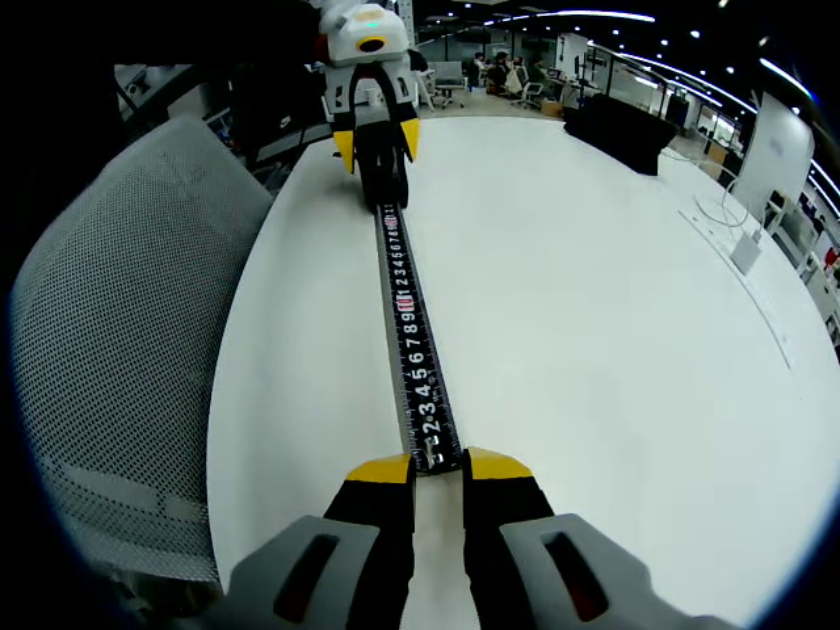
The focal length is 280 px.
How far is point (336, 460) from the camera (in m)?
0.131
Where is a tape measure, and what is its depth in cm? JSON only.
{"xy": [429, 433], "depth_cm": 12.3}
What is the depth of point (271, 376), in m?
0.162
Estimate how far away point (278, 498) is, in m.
0.115
